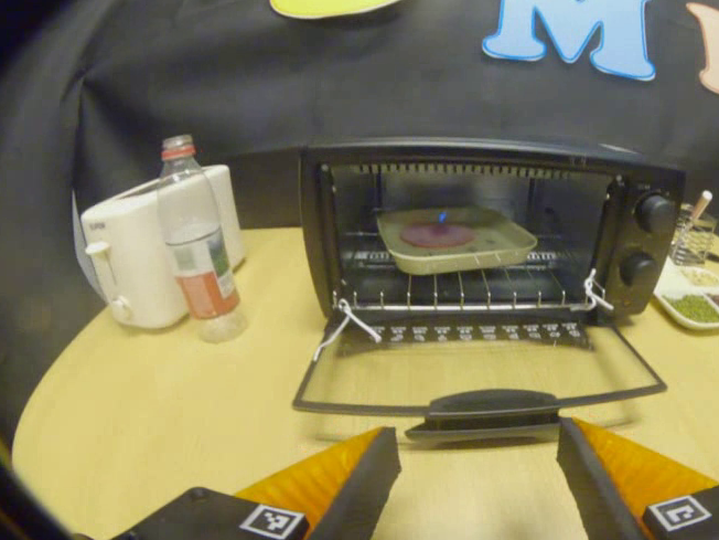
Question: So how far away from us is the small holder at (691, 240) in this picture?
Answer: 367 mm or so.

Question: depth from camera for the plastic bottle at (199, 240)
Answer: The depth is 330 mm.

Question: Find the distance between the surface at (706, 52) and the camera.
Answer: 331 mm or so.

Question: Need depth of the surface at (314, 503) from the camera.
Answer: Estimated at 87 mm.

